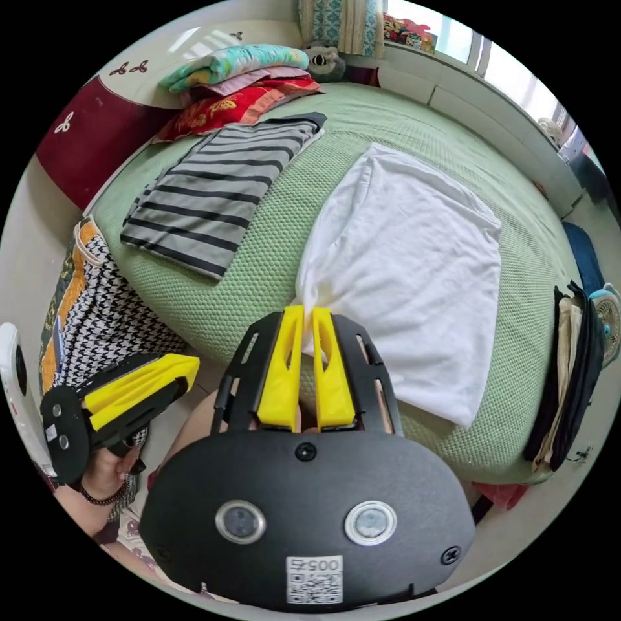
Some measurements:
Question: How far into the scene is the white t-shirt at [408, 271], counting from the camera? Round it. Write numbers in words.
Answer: Eighteen centimetres

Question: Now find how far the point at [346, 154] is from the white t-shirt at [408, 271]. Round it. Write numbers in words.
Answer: Twenty-three centimetres

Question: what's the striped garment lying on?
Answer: it's lying on a bed with a green textured cover.

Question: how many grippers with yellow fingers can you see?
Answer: there are two of them.

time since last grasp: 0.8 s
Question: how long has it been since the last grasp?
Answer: 0.8 s

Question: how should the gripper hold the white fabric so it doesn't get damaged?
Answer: pinch it gently, don't yank

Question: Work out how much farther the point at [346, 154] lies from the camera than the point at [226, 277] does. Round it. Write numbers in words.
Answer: Three centimetres

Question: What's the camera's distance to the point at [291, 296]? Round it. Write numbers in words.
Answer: Nineteen centimetres

